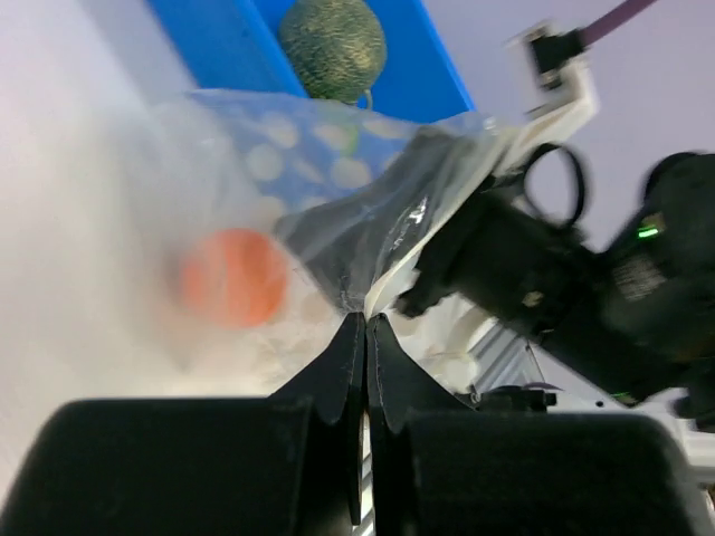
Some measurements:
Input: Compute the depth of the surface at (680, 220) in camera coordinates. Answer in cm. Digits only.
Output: 13.4
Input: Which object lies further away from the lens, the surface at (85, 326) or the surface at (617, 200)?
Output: surface at (617, 200)
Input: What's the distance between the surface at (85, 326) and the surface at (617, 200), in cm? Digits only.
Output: 65.0
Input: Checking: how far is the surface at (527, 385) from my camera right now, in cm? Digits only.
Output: 69.4
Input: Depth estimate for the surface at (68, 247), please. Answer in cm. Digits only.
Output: 30.5
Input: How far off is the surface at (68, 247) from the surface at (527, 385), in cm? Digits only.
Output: 64.4
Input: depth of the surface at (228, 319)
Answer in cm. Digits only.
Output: 37.5
